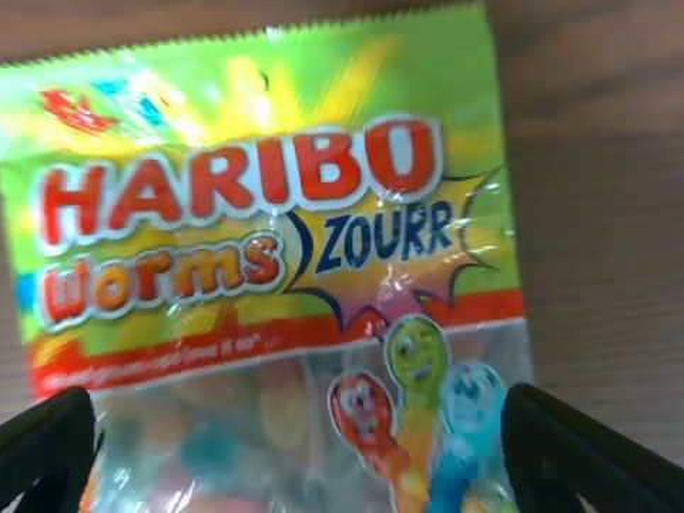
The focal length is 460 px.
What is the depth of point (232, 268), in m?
0.115
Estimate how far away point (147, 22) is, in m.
0.138
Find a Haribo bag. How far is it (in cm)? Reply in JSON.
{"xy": [252, 177], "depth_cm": 11.9}
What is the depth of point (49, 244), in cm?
11.7
